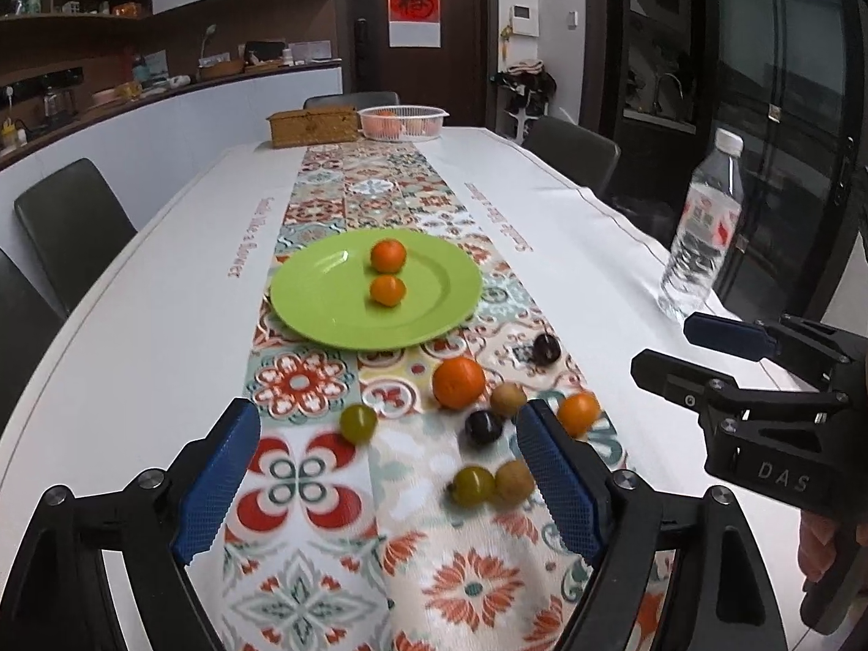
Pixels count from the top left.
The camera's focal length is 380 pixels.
Camera-to-wicker box at (319, 125) range, in cm? Format: JSON
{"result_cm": 98.0}
In the real world, how wide is the small round yellow-green tomato at (356, 423), in cm? Format: JSON
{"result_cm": 2.6}
how far between the patterned floral table runner at (353, 572) and the wicker box at (319, 125)
(in cm) Format: JSON
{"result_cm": 105.5}
So which is further, the green plate at (319, 291) or the white basket at (397, 122)? Format: JSON
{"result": "white basket"}
Let me check the distance from the white basket at (397, 122) to the small round yellow-green tomato at (356, 423). (in cm) Format: JSON
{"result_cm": 89.8}
